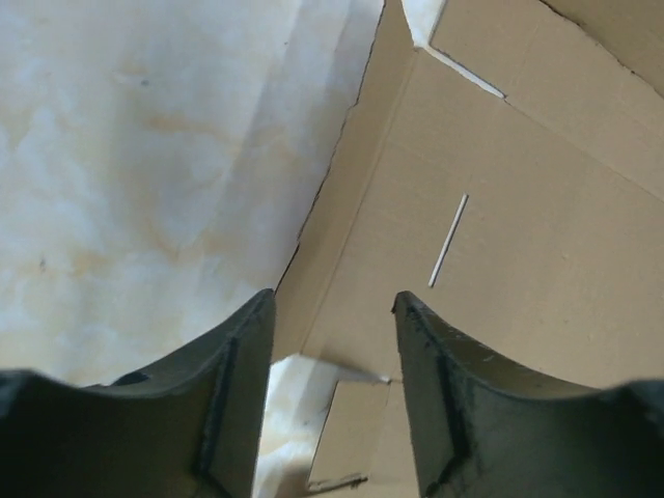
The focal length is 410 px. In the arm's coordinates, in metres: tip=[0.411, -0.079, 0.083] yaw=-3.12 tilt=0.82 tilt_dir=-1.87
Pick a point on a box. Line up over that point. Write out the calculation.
Box: at (550, 142)
Going straight down, the gripper lands at: (300, 273)
Offset right in the picture ~ 0.161 m
Offset up in the picture ~ 0.074 m
Picture right, in the arm's axes = (cos(yaw), sin(yaw)) = (cos(-3.12), sin(-3.12)) = (-1.000, -0.022)
Picture up, in the arm's axes = (-sin(yaw), cos(yaw)) = (0.022, -1.000)
Move = offset right * picture right + offset up * picture up = 0.161 * (-1.000, -0.022) + 0.074 * (0.022, -1.000) = (-0.159, -0.078) m
New position = tip + move = (0.411, -0.079) + (-0.159, -0.078) = (0.252, -0.157) m
Length of the move = sqrt((-0.159)**2 + (-0.078)**2) = 0.177 m
Lined up already (within 0.02 m)? 0.177 >= 0.02, so no
